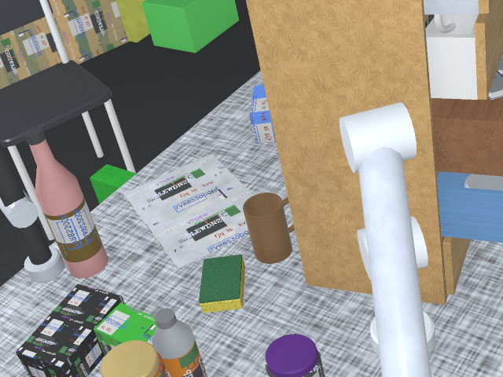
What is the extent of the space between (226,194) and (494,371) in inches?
26.09

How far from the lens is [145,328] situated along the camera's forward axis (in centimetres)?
126.7

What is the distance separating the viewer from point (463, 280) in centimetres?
132.0

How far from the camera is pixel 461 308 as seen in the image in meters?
1.274

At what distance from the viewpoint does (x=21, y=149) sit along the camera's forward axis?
3.703 metres

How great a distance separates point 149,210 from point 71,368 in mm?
445

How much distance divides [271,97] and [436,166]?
0.252 m

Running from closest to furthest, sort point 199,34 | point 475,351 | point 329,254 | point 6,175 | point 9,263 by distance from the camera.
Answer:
1. point 475,351
2. point 329,254
3. point 6,175
4. point 9,263
5. point 199,34

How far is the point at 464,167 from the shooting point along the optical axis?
113.0 cm

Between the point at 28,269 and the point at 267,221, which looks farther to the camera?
the point at 28,269

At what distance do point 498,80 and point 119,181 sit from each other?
1.711m

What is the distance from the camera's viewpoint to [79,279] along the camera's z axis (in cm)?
151.3

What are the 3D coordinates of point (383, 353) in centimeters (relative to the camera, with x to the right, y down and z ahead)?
(15.2, 18.9, 94.3)

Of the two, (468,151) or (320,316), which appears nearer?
(468,151)

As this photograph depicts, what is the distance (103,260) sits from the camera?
1.519 m

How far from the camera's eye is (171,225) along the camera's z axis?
5.218 ft

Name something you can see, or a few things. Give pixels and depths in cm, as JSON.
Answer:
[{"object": "box", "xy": [69, 335], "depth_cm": 130.4}, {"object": "sponge", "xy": [222, 283], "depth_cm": 138.2}]

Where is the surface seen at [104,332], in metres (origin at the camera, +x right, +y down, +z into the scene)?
(-0.230, 0.225, 1.279)
